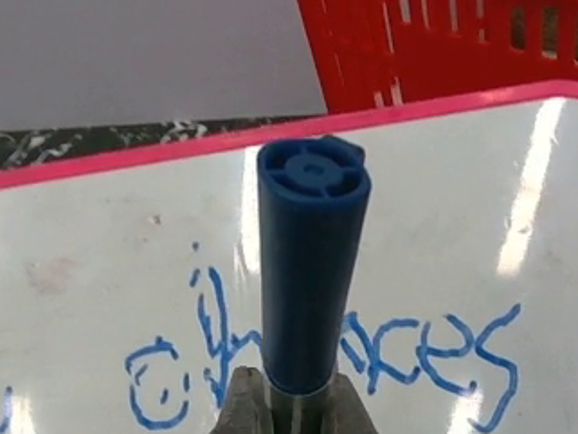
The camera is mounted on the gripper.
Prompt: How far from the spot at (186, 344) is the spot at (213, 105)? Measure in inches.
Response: My estimate is 20.3 inches.

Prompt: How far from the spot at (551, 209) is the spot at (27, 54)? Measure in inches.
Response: My estimate is 24.3 inches.

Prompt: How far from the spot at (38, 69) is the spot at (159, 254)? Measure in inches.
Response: My estimate is 21.8 inches.

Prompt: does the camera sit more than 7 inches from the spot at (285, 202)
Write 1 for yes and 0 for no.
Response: 0

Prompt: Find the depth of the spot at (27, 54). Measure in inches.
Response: It's roughly 28.4 inches from the lens.

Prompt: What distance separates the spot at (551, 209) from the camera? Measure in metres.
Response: That's 0.231 metres.

